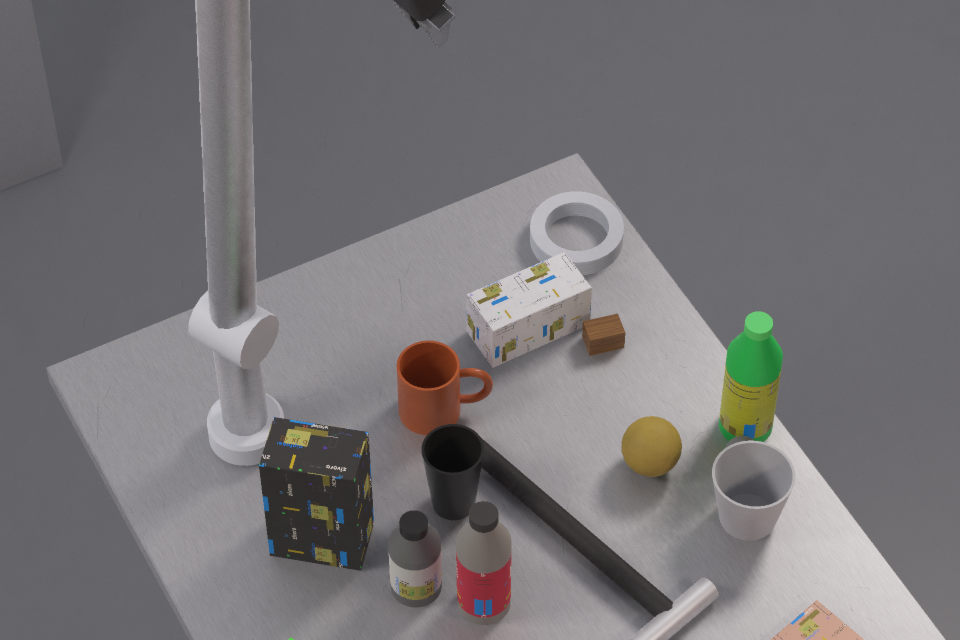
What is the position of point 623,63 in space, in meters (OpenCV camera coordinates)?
(0.243, -0.435, 4.336)

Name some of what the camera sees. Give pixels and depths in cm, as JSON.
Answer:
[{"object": "bottle", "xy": [751, 381], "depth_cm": 276.1}]

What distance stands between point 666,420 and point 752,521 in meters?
0.16

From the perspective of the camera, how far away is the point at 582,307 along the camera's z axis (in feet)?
9.61

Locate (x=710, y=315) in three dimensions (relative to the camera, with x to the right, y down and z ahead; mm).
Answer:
(360, -7, 3994)

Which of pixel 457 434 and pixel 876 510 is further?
pixel 876 510

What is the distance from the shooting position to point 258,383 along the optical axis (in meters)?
2.77

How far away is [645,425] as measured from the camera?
279.2 cm

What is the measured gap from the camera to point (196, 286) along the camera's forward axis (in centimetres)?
403.4

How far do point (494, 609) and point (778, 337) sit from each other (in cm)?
138.1

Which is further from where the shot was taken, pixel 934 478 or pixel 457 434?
pixel 934 478

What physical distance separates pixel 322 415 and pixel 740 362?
18.90 inches

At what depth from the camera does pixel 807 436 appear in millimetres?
3848

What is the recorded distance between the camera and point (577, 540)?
2.75 meters

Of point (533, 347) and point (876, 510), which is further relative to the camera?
point (876, 510)

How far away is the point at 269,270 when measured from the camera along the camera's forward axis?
13.301 feet

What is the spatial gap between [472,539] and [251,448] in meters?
0.33

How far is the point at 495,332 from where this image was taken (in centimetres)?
287.5
